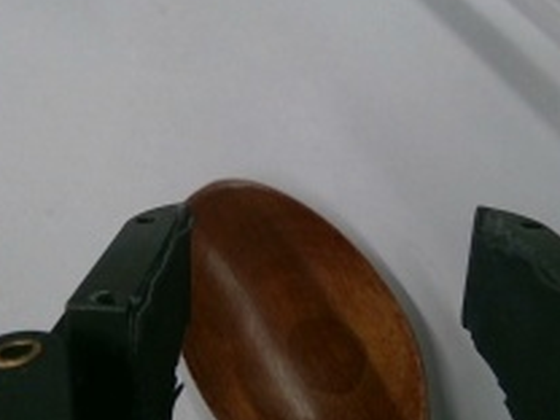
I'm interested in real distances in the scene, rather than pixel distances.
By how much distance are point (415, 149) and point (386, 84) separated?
0.067 feet

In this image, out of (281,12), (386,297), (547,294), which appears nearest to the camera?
(547,294)

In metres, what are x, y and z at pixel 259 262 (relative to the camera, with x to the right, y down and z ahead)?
(-0.003, 0.009, 0.099)

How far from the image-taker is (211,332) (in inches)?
3.83

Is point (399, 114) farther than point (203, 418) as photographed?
Yes

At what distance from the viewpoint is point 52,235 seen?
14.8 centimetres

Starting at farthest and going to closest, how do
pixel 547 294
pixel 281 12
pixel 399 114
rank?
pixel 281 12, pixel 399 114, pixel 547 294

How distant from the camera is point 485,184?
0.431ft

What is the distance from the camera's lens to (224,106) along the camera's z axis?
0.509 feet

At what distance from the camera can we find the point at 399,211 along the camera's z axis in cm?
13.3

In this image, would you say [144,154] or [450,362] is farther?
[144,154]

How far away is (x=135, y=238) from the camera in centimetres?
8.4

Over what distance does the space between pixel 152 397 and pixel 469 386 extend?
0.223 ft

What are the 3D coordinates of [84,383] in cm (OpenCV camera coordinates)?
(-2.2, 2.0, 6.7)

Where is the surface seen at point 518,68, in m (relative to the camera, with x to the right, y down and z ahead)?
(0.058, -0.035, 0.143)

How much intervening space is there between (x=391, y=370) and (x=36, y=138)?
116 millimetres

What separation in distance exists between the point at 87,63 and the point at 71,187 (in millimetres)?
42

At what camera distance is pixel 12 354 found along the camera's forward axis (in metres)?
0.064

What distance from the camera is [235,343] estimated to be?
9.5 cm

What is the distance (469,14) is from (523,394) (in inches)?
4.21

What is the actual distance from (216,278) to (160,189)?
5.5 centimetres

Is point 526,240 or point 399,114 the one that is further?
point 399,114

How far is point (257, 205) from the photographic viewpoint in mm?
109
